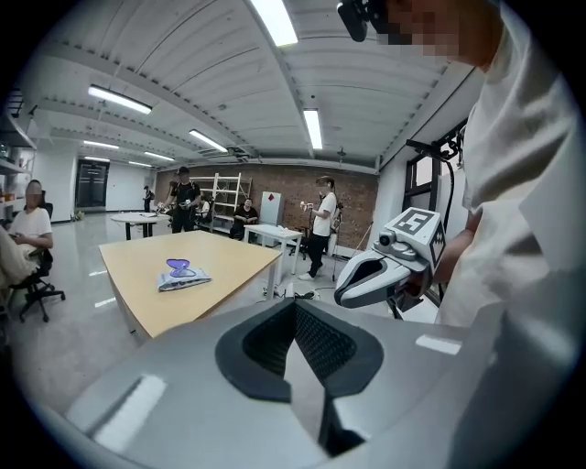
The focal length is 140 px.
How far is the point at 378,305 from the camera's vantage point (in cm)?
182.2

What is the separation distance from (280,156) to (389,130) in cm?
338.9

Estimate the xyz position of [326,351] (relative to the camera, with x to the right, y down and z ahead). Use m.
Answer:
(0.018, 0.065, 0.061)

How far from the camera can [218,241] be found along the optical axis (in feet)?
3.85

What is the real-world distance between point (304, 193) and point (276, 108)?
2458 millimetres

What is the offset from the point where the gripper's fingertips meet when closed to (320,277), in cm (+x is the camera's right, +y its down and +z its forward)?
(53.0, 80.7, 246.9)

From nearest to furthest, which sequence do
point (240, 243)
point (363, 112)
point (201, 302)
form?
point (201, 302) → point (240, 243) → point (363, 112)

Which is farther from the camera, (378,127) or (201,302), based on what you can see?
(378,127)

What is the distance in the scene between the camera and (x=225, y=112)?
2115 millimetres

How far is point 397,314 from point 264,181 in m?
4.78

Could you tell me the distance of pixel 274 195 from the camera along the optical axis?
3716mm

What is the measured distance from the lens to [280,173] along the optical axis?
13.990ft

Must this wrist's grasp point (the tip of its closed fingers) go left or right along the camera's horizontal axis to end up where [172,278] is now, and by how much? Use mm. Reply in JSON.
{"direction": "left", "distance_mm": 487}

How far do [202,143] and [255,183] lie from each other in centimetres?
228.2

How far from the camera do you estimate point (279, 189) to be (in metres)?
4.32

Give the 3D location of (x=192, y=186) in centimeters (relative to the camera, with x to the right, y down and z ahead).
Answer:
(-170.2, -78.8, 198.3)

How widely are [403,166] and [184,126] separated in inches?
210.75

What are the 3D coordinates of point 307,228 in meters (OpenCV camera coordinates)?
(0.411, -0.124, 4.019)

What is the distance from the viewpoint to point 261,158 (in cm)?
397.0

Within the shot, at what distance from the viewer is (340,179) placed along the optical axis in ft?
12.53

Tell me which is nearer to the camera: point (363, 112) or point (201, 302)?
point (201, 302)

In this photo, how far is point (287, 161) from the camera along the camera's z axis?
380.4cm

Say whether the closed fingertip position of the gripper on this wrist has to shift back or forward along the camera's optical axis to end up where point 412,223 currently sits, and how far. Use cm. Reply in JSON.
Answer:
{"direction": "forward", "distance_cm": 6.2}

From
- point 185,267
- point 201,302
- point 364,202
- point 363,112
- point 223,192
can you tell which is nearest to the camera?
point 201,302

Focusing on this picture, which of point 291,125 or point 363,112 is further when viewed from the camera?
point 291,125

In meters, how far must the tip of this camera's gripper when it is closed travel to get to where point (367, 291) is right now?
0.09

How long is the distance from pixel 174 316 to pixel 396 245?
598 millimetres
